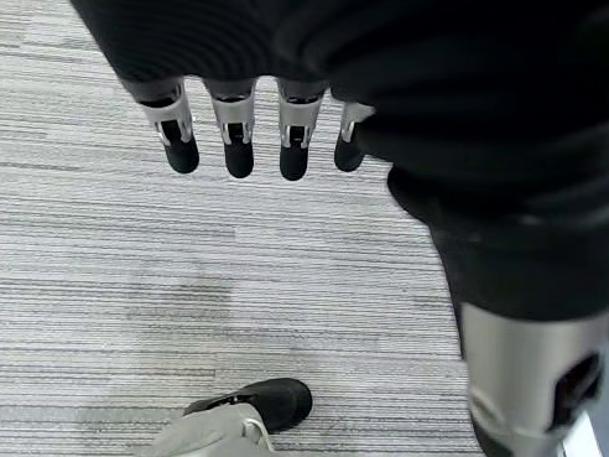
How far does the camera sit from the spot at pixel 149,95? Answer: 10.2 centimetres
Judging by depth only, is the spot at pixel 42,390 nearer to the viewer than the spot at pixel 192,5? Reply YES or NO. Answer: NO
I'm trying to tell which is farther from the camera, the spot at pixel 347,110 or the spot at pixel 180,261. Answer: the spot at pixel 180,261
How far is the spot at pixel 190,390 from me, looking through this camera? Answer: 56.7 centimetres
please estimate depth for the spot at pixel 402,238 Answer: 73.7 centimetres
